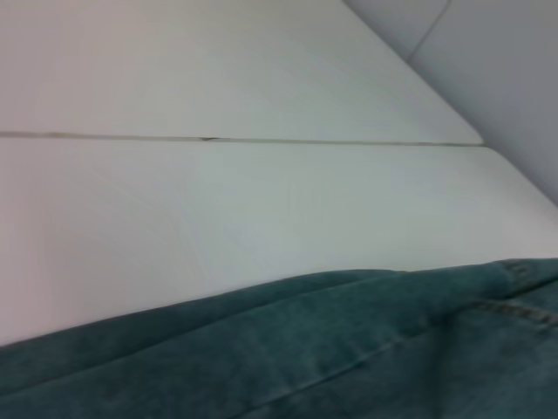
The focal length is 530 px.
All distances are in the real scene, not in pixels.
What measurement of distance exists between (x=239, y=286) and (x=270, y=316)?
0.029 m

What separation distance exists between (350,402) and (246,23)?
1.510 feet

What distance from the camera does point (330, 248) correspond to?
1.245 ft

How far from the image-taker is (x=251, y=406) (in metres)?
0.250

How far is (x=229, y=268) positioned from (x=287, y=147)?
6.55 inches

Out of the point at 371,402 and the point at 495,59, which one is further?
the point at 495,59

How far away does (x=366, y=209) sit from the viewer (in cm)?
44.2

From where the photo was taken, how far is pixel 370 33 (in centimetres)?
83.0

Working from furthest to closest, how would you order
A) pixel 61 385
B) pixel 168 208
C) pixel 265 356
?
pixel 168 208, pixel 265 356, pixel 61 385

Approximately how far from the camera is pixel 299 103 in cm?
52.5

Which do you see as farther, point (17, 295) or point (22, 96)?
point (22, 96)

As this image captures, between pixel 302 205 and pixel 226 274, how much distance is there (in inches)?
4.36

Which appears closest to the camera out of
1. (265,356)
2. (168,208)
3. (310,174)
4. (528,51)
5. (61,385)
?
(61,385)

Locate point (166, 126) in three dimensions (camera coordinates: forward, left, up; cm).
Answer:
(38.6, 7.8, 6.5)

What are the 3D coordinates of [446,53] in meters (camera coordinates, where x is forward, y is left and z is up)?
(0.772, -0.248, 0.233)

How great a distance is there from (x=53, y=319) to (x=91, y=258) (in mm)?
42

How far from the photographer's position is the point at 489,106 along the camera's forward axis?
0.736 metres

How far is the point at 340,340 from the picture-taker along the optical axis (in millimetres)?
302

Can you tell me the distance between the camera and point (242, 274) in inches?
12.47

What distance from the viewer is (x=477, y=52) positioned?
74.0 cm

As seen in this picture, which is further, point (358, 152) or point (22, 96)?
point (358, 152)

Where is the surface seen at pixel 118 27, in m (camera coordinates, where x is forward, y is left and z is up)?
(0.453, 0.131, 0.159)

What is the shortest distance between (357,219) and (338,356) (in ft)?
0.509
